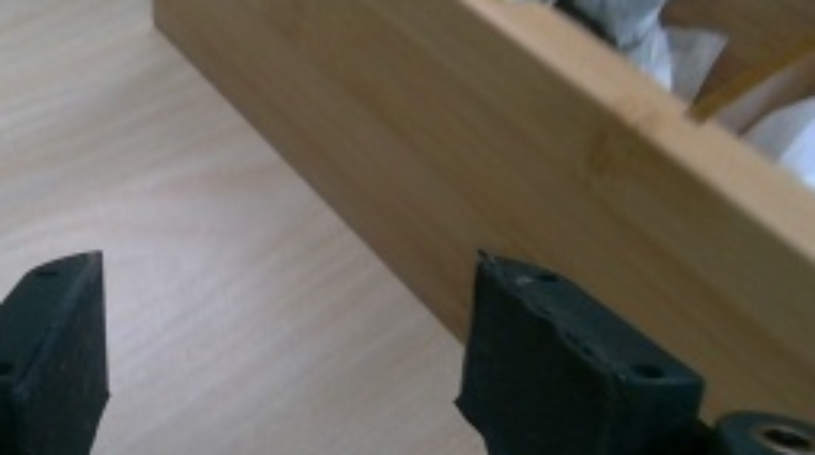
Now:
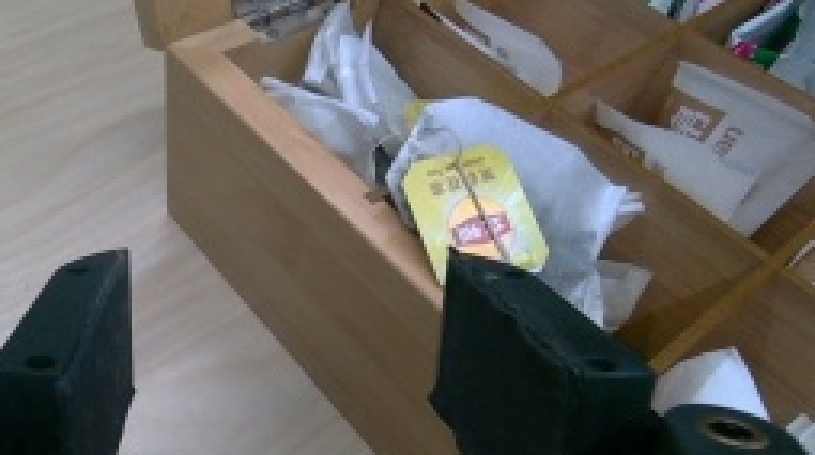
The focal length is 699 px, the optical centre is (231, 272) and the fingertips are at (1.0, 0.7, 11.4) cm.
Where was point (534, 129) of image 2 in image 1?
out of view
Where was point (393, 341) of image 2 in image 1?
[427, 95]
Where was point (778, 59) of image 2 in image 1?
out of view
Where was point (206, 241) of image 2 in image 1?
[195, 45]
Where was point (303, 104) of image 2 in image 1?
out of view
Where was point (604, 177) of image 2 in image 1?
out of view
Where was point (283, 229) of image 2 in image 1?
out of view
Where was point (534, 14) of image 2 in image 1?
out of view
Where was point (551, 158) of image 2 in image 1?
out of view
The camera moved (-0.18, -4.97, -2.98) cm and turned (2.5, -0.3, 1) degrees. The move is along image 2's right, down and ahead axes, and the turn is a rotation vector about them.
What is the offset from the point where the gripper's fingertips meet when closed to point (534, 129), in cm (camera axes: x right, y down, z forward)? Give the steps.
Match in image 1: out of view, so can't triangulate
Estimated depth ≈ 17.5 cm
Right of the camera = (x - centre x) × depth / focal length = (534 - 231) × 17.5 / 699 = 7.6 cm
Down from the camera = (y - centre y) × depth / focal length = (129 - 272) × 17.5 / 699 = -3.6 cm
From the fingertips = (right, down, depth) - fingertips = (7.6, -3.6, 17.5) - (1.0, 0.7, 11.4) = (6.6, -4.3, 6.1) cm
Between the fingers? no
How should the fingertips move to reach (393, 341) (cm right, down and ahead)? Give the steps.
Match in image 1: (427, 95)
Lens distortion: small
Corrected for the turn = (427, 95) rotated by (-2.5, 0.3, -1) degrees = (426, 124)
Parallax in y = 124 - 341 = -217 px
Pixels from centre = 124 - 272 = -148 px
Depth = (focal length × move down - pixels from centre × move ahead) / parallax = (699 × (-4.97) - (-148) × (-2.98)) / (-217) = (-3474.03 - 441.04) / (-217) = -3915.07 / (-217) = 18.0 cm
Right of the camera = (x - centre x) × depth / focal length = (393 - 231) × 18.0 / 699 = 4.2 cm
Down from the camera = (y - centre y) × depth / focal length = (341 - 272) × 18.0 / 699 = 1.8 cm
From the fingertips = (right, down, depth) - fingertips = (4.2, 1.8, 18.0) - (1.0, 0.7, 11.4) = (3.2, 1.1, 6.6) cm
Between the fingers? no
